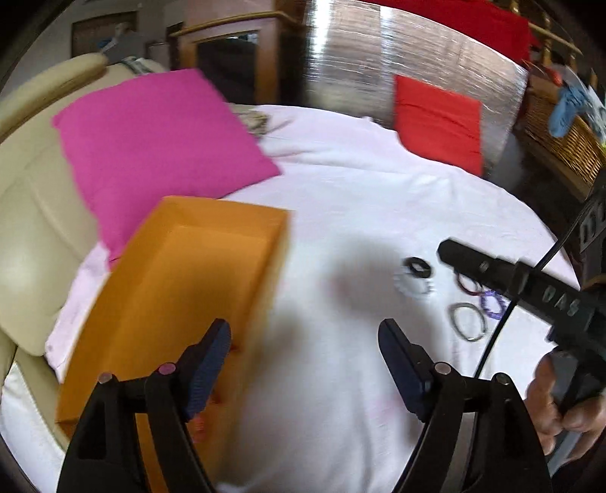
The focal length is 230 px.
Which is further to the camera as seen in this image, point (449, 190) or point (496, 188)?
point (496, 188)

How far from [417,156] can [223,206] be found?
0.591m

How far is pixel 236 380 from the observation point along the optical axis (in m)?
0.171

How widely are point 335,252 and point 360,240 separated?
0.164ft

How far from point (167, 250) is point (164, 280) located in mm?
55

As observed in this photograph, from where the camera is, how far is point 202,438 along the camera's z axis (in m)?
0.162

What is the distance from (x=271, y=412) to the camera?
19.4 cm

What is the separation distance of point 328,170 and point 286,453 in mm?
526

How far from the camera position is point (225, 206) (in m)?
0.291

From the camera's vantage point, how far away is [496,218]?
0.431 meters

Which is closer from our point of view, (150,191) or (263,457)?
(263,457)

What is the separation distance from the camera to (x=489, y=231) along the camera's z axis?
387 mm

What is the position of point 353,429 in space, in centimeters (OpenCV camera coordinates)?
(5.1, 16.6, 18.3)

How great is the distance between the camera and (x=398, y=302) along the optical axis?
273mm

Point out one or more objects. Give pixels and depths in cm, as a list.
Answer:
- pink cushion (152, 148): 28.3 cm
- red cushion (436, 118): 66.4 cm
- orange box (159, 319): 24.2 cm

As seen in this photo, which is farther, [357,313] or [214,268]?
[214,268]

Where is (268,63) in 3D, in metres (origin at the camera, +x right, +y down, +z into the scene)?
(-0.119, -0.701, 0.603)

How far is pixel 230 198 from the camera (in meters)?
0.406
